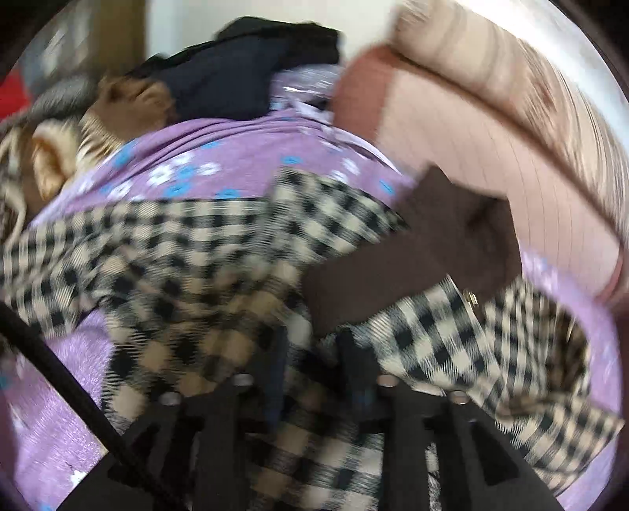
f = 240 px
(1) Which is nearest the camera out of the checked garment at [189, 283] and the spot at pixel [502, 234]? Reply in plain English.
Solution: That would be the checked garment at [189, 283].
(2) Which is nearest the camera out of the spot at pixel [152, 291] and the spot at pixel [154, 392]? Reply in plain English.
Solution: That would be the spot at pixel [154, 392].
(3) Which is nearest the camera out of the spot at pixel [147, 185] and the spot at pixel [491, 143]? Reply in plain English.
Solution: That would be the spot at pixel [147, 185].
